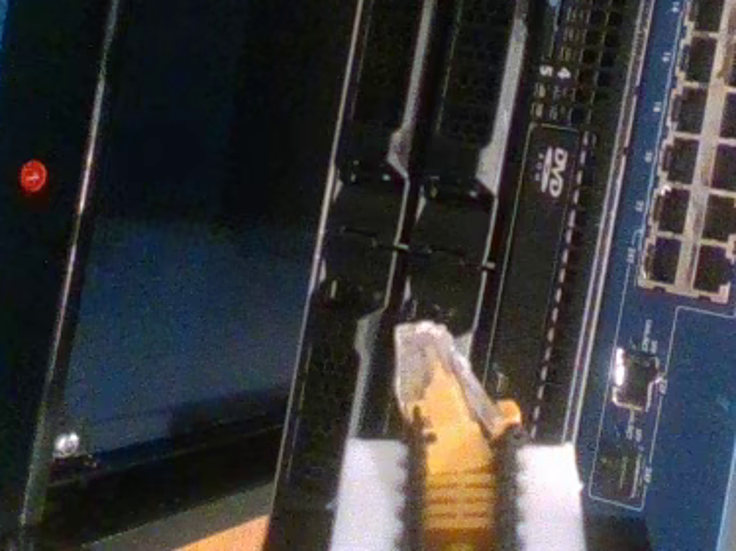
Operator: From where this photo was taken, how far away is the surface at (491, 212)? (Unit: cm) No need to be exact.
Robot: The surface at (491, 212) has a depth from the camera of 33cm.
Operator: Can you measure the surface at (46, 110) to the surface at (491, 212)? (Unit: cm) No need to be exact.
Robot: The distance from the surface at (46, 110) to the surface at (491, 212) is 13cm.
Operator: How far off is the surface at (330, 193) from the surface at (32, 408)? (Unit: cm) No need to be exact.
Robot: As the crow flies, the surface at (32, 408) to the surface at (330, 193) is 11cm.
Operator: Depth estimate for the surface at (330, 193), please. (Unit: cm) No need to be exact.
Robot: The distance from the camera to the surface at (330, 193) is 35cm.
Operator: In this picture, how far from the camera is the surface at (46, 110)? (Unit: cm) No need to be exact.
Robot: The distance between the lens and the surface at (46, 110) is 36cm.
